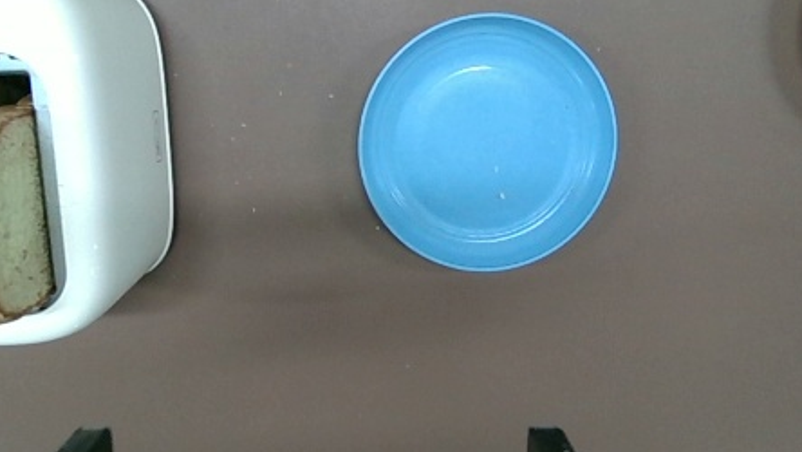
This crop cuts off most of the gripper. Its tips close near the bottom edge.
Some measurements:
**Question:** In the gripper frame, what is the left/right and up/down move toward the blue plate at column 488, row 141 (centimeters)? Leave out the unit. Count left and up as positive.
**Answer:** -10.5, 5.6

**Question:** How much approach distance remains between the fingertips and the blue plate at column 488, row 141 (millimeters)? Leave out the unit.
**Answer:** 394

